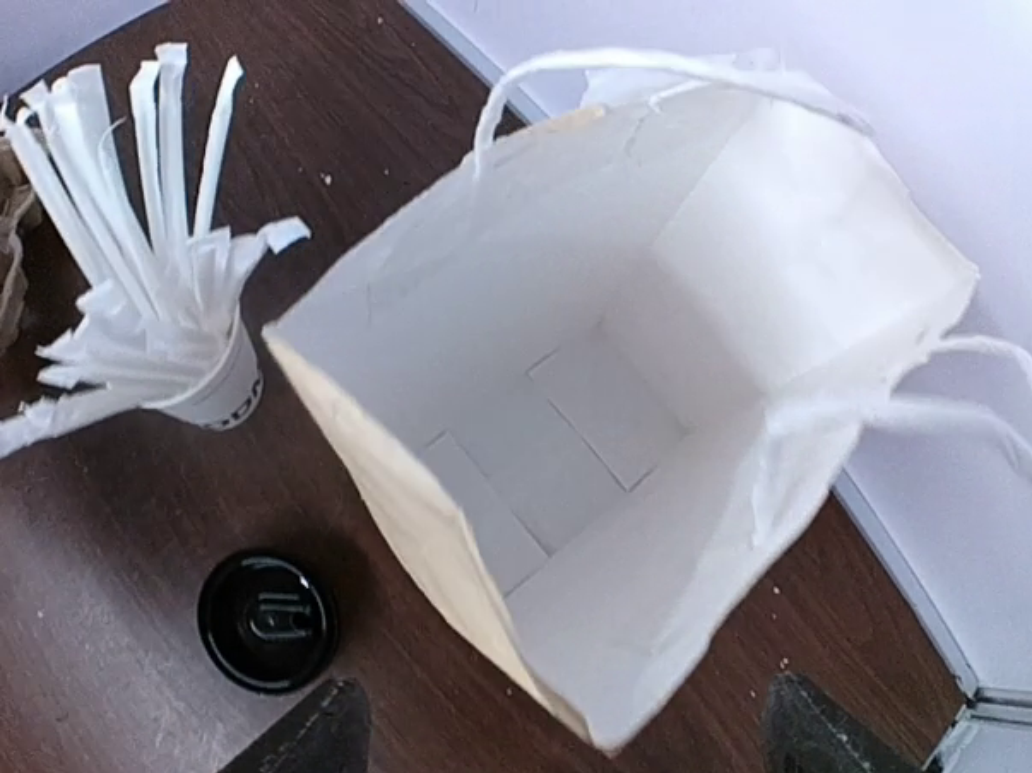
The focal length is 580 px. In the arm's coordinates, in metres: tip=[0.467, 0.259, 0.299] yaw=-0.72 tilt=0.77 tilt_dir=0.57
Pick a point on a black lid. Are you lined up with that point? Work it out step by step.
Black lid: at (267, 623)
Going straight down, the gripper lands at: (450, 624)
Error right in the image ≈ -0.116 m
Error up in the image ≈ -0.004 m
Image right, in the arm's axes = (cos(yaw), sin(yaw)) = (cos(-0.72), sin(-0.72)) = (0.752, -0.659)
Image up, in the arm's axes = (-sin(yaw), cos(yaw)) = (0.659, 0.752)
Move = error right · image right + error up · image up = -0.116 · (0.752, -0.659) + (-0.004) · (0.659, 0.752) = (-0.090, 0.073) m
Target = tip + move = (0.467, 0.259) + (-0.090, 0.073) = (0.377, 0.332) m
Distance to move = √((-0.090)² + 0.073²) = 0.116 m
Lined up (within 0.02 m)? 0.116 ≥ 0.02, so no
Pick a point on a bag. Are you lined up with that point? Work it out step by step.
Bag: at (594, 375)
Going straight down, the gripper lands at: (450, 624)
Error right in the image ≈ 0.098 m
Error up in the image ≈ 0.175 m
Image right, in the arm's axes = (cos(yaw), sin(yaw)) = (cos(-0.72), sin(-0.72)) = (0.752, -0.659)
Image up, in the arm's axes = (-sin(yaw), cos(yaw)) = (0.659, 0.752)
Move = error right · image right + error up · image up = 0.098 · (0.752, -0.659) + 0.175 · (0.659, 0.752) = (0.189, 0.067) m
Target = tip + move = (0.467, 0.259) + (0.189, 0.067) = (0.656, 0.326) m
Distance to move = √(0.189² + 0.067²) = 0.201 m
Lined up (within 0.02 m)? 0.201 ≥ 0.02, so no
